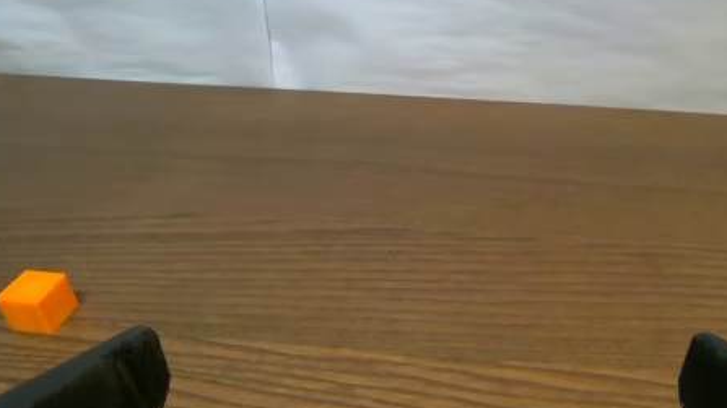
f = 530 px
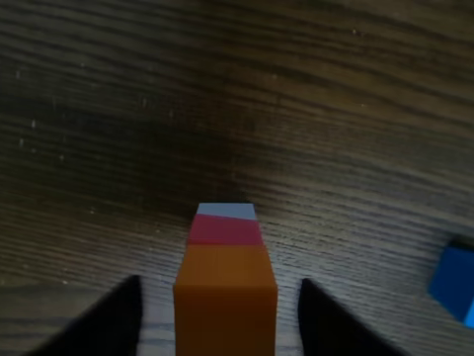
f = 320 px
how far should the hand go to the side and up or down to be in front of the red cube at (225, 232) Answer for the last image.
Move 0.2 cm to the right and 0.6 cm up.
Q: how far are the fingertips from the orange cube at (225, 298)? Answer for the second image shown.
The fingertips are 1.7 cm from the orange cube at (225, 298).
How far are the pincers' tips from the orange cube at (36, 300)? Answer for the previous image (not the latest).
It's 31.1 cm.
